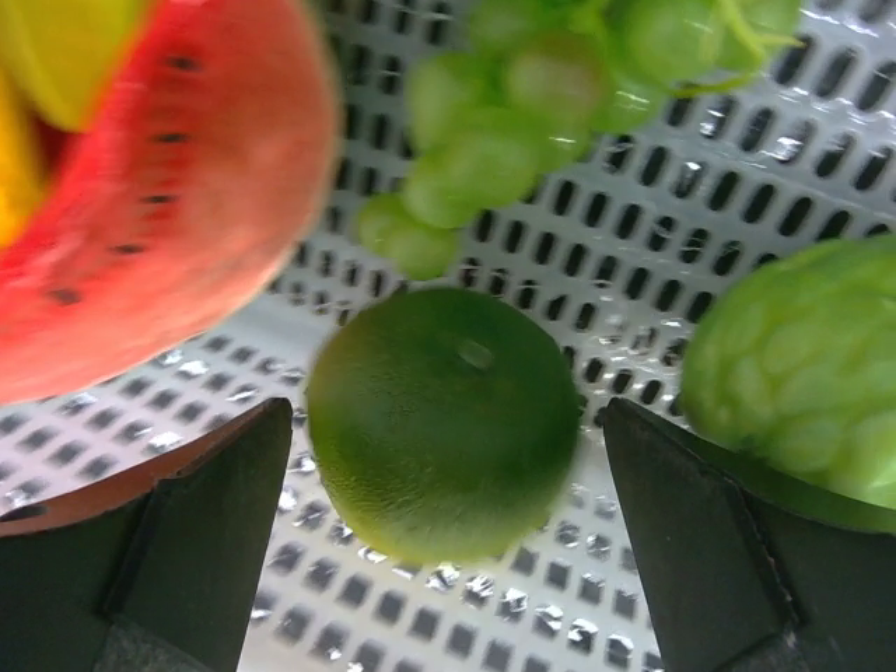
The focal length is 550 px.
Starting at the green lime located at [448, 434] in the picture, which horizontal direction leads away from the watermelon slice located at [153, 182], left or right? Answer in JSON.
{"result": "right"}
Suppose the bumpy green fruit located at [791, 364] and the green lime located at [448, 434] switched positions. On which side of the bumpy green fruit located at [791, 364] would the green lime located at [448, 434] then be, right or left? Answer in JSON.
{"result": "right"}
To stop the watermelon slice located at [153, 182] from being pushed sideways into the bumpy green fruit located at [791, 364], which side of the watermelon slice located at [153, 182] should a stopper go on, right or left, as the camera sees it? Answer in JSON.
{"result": "right"}
